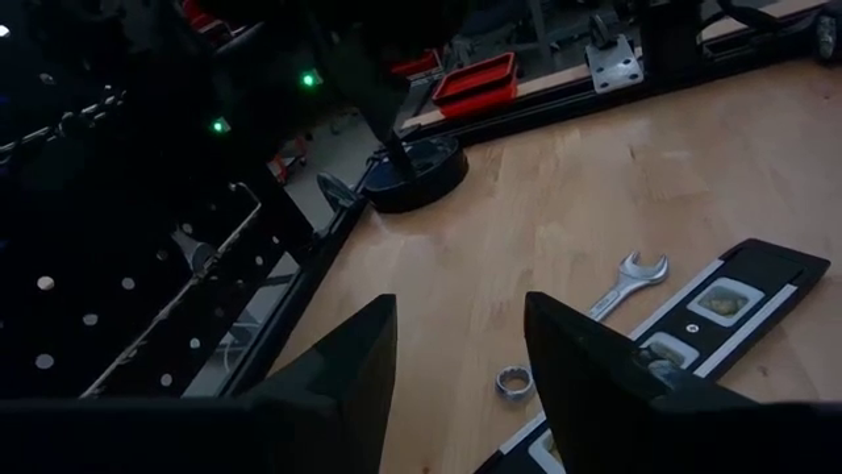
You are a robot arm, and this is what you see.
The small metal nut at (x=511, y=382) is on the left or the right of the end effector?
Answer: right
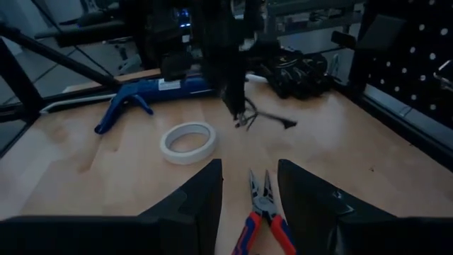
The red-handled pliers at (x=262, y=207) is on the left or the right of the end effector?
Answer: right
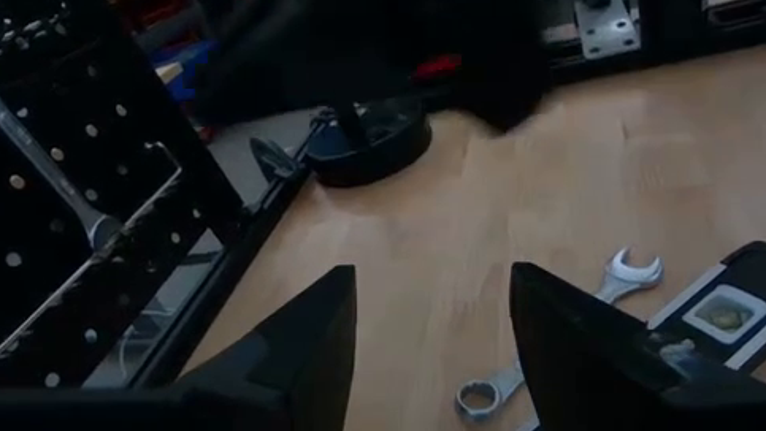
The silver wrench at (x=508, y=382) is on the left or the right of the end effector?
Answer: right
